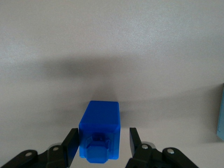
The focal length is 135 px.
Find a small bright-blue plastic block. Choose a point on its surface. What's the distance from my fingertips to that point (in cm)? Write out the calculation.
Where the fingertips would meet: pixel (105, 130), depth: about 15.5 cm
Small bright-blue plastic block: pixel (100, 136), depth: about 14.0 cm
Forward = object depth - fingertip depth = 14.0 - 15.5 = -1.5 cm
Right of the fingertips: about -0.5 cm
Down from the fingertips: about 0.1 cm
Distance = sqrt(forward^2 + right^2 + down^2) = sqrt((-1.5)^2 + (-0.5)^2 + 0.1^2) = 1.6 cm
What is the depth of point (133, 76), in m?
0.20
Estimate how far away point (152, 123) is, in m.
0.22
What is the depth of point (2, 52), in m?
0.19
